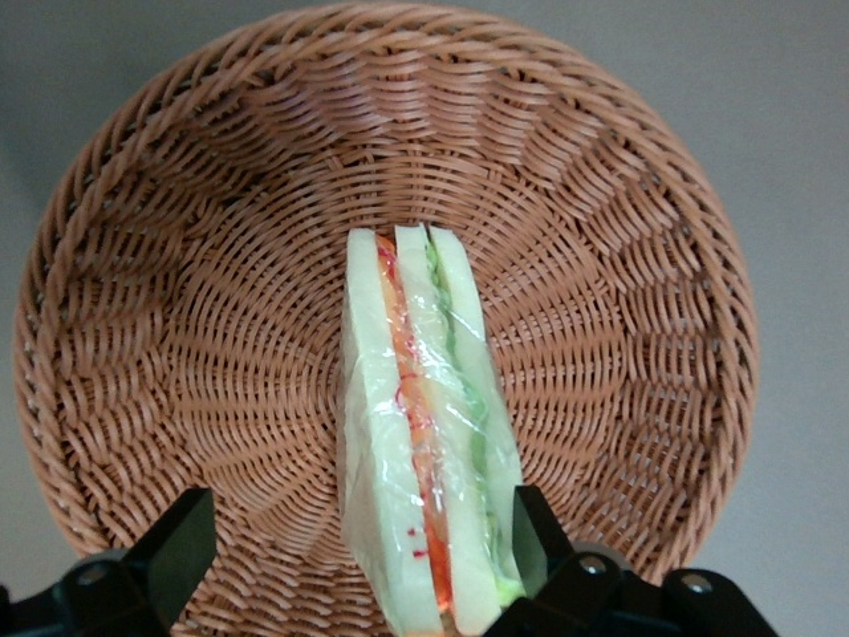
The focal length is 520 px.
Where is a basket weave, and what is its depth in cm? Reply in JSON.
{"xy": [200, 333], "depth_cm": 23.6}
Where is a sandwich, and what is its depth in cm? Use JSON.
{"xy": [425, 439], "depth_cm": 16.1}
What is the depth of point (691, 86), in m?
0.229
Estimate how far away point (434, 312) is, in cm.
19.0
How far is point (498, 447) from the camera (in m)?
0.166
